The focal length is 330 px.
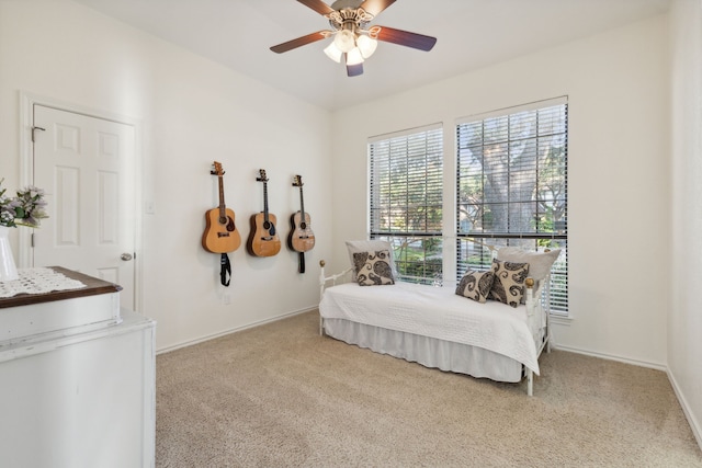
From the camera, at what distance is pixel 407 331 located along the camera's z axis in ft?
9.04

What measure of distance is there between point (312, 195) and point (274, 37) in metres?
1.87

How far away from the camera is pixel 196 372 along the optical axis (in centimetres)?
257

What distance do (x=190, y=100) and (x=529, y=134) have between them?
3295 mm

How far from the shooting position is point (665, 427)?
1842mm

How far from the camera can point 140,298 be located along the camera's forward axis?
2.84 meters

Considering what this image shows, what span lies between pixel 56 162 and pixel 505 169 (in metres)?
3.82

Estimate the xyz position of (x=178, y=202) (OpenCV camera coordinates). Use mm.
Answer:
(-1615, -297, 3078)

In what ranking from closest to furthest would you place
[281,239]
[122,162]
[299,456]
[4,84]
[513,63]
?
[299,456]
[4,84]
[122,162]
[513,63]
[281,239]

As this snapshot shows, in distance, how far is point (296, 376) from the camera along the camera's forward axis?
8.19 ft

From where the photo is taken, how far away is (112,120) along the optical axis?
2.66 m

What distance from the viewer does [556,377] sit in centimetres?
247

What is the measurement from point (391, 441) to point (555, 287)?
225cm

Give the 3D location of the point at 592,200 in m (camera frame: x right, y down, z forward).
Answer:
(2.11, -0.30, 2.87)

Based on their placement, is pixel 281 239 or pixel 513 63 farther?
pixel 281 239

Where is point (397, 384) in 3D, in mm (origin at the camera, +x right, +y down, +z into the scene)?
(338, 1089, 2385)

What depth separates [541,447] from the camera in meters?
1.68

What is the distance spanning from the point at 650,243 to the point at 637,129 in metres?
0.93

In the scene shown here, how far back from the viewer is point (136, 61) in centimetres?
280

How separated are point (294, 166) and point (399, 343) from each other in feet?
8.38

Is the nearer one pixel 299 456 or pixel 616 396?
pixel 299 456

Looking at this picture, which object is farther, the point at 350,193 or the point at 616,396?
the point at 350,193

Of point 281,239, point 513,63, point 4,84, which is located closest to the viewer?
point 4,84
